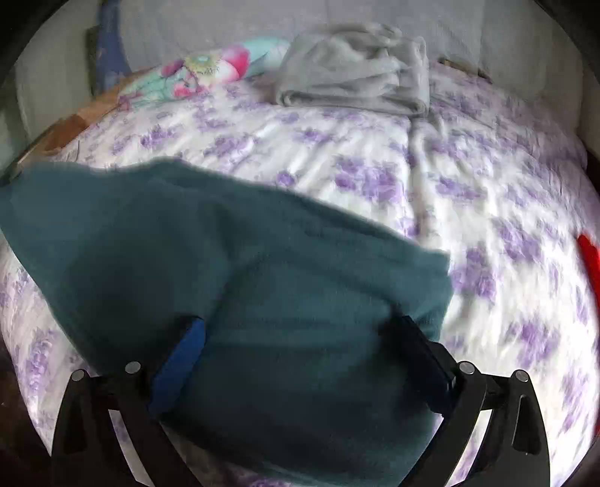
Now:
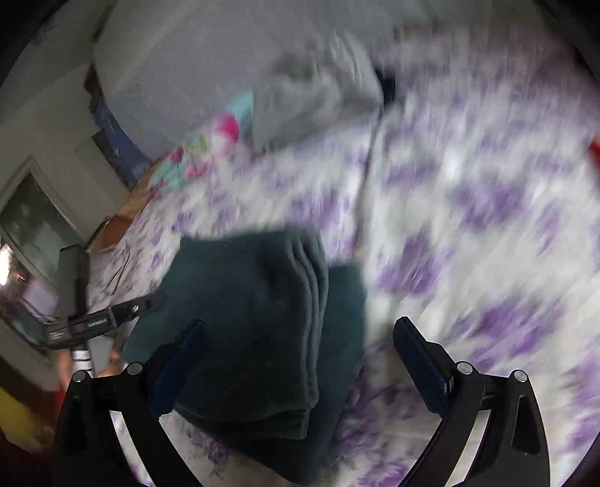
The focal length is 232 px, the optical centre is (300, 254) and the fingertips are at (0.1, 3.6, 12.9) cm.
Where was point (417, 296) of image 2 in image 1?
[483, 301]
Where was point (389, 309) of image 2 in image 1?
[464, 310]
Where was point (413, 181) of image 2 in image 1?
[463, 197]
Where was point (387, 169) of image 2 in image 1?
[436, 175]
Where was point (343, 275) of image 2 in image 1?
[433, 264]
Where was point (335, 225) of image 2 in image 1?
[399, 207]
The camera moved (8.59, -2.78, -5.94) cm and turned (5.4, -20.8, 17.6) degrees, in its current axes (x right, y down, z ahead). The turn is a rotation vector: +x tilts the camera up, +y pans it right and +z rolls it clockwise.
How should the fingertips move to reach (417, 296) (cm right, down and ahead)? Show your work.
Match in image 1: (483, 301)
Lens distortion: too large to triangulate
Depth by eye ≈ 12.1 cm
Right of the camera ≈ 6.7 cm
Down from the camera ≈ 2.4 cm
Offset = (right, down, depth) − fingertips = (6.7, 2.4, 12.1) − (0.1, 3.6, 12.9) = (6.6, -1.2, -0.8) cm
Between the fingers? no
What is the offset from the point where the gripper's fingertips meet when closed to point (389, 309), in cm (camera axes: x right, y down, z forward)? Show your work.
Match in image 1: (464, 310)
Lens distortion: too large to triangulate
Depth by eye ≈ 12.6 cm
Right of the camera ≈ 5.2 cm
Down from the camera ≈ 3.2 cm
Offset = (right, down, depth) − fingertips = (5.2, 3.2, 12.6) − (0.1, 3.6, 12.9) = (5.1, -0.4, -0.3) cm
Between the fingers? no
